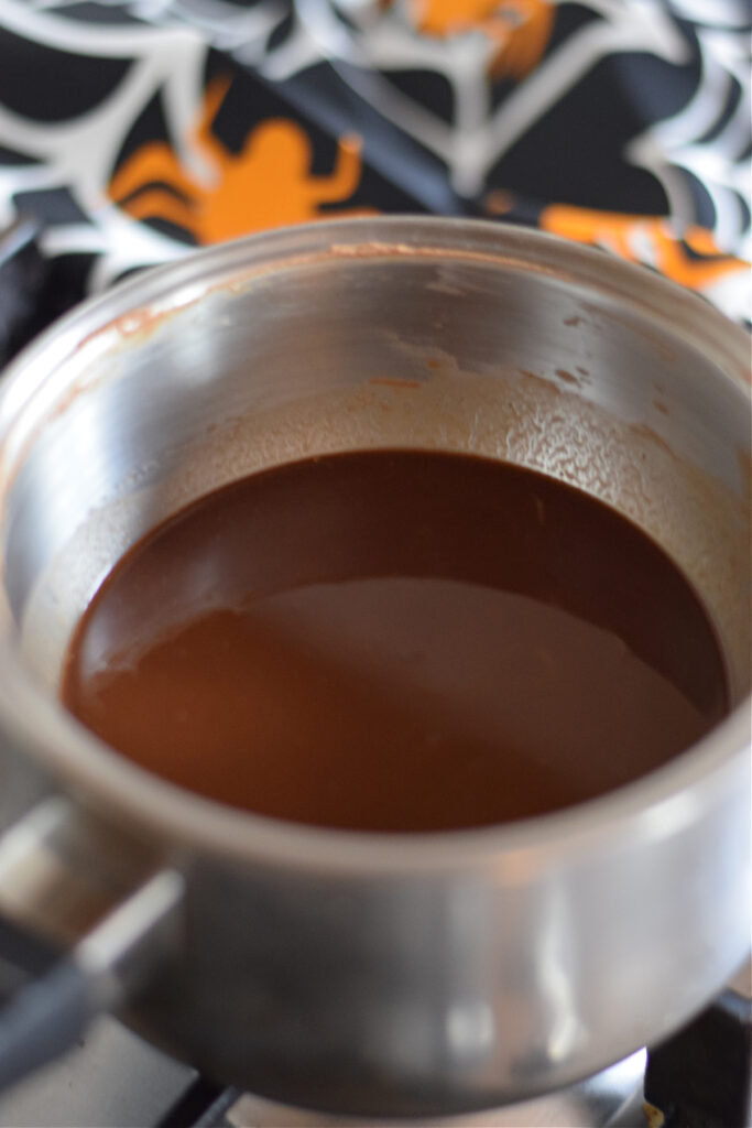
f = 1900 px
| longest extent of the melted chocolate seen at (395, 644) | 14.5 centimeters. |
| camera depth of the melted chocolate seen at (395, 644) | 42.8 centimeters. |
